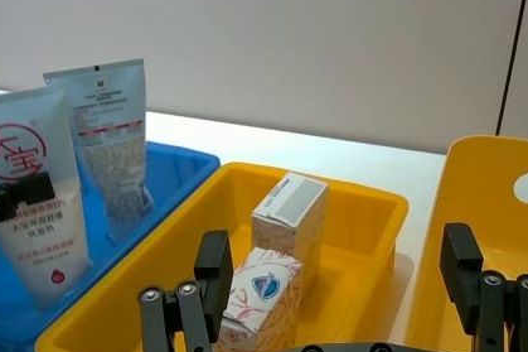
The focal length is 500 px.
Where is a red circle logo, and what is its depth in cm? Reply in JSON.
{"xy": [10, 148], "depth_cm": 30.5}
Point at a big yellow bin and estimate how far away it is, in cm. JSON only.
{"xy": [92, 345], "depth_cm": 33.1}
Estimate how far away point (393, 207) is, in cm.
42.4
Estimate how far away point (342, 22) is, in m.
0.574
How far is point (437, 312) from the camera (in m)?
0.387
